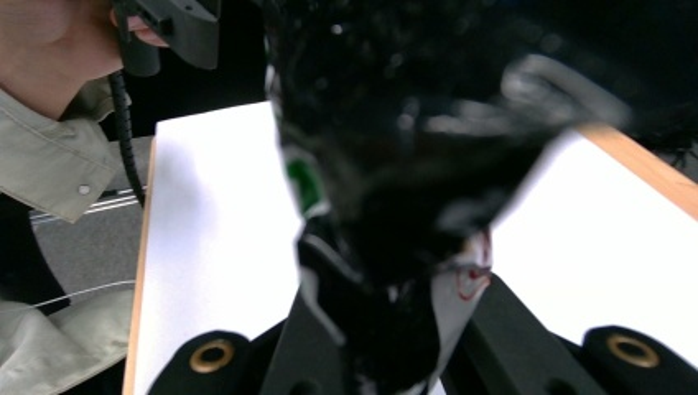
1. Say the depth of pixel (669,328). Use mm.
271
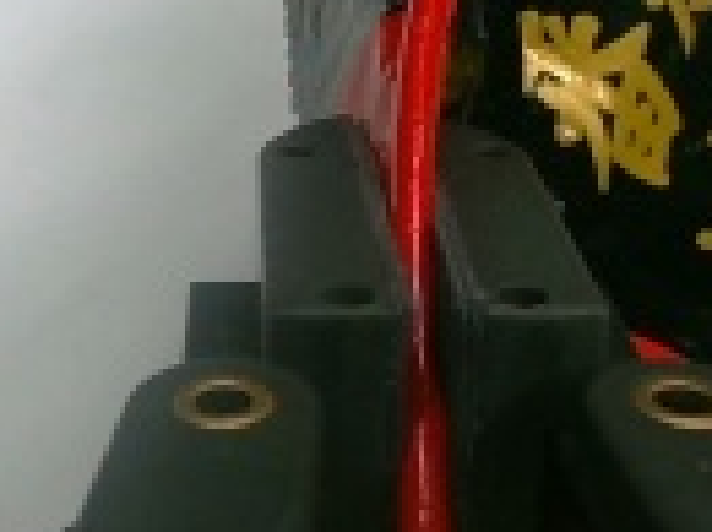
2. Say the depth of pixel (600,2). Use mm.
127
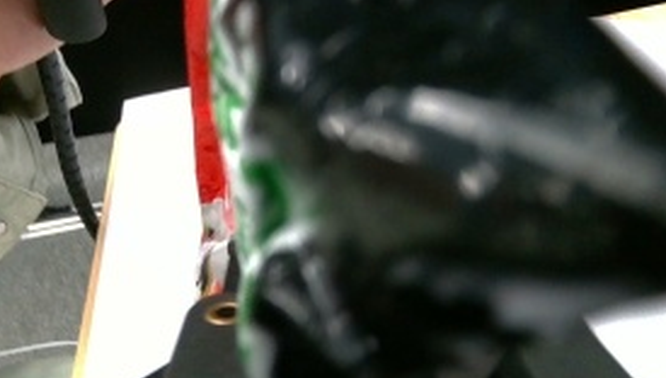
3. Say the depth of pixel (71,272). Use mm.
1366
